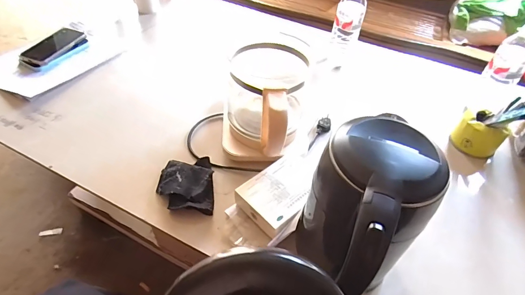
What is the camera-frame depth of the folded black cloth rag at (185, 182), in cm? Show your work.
Opposite edges: (206, 156), (206, 215)
Actual size parallel to the image plane: about 10.6 cm
Size in pixels = 215 - 156 = 59 px
Focal length: about 330 px
Distance from the camera = focal length * actual size / size in pixels = 330 * 10.6 / 59 = 59.3 cm
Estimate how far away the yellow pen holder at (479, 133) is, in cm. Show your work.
Opposite edges: (455, 126), (499, 147)
Actual size parallel to the image plane: about 10.3 cm
Size in pixels = sqrt((499 - 455)^2 + (147 - 126)^2) = 49 px
Distance from the camera = focal length * actual size / size in pixels = 330 * 10.3 / 49 = 69.4 cm
